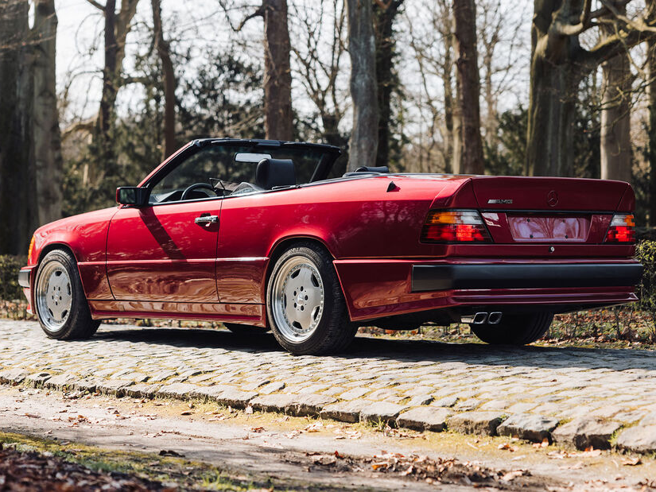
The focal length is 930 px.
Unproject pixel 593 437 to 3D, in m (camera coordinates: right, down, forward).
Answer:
(1.30, 0.94, 4.56)

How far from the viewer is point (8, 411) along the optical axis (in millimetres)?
6155

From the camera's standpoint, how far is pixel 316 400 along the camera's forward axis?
5684 mm

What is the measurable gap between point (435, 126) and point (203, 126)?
11882 millimetres

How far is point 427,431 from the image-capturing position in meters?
5.07

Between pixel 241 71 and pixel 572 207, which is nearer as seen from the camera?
pixel 572 207

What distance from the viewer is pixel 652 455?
14.3 feet

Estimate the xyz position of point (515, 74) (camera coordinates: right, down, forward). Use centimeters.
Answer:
(652, -597, 3236)

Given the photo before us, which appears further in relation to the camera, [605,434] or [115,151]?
[115,151]

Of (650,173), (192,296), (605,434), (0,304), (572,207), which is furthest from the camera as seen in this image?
(650,173)

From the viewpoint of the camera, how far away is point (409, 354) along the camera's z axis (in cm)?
722

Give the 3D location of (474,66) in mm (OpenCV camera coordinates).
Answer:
(3077, -3779, 19585)

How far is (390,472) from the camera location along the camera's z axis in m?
4.27

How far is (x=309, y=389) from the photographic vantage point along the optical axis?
5977 millimetres

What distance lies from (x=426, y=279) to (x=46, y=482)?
3261mm

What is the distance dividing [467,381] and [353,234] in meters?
1.37

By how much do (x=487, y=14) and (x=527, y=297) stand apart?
1013 inches

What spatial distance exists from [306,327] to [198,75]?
20380 millimetres

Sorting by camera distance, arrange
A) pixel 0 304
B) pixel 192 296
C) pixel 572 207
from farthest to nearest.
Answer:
pixel 0 304 → pixel 192 296 → pixel 572 207

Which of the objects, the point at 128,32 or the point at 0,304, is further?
the point at 128,32

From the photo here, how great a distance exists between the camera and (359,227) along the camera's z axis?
6.53 m

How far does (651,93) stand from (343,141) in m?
8.22

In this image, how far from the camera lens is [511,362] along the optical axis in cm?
653
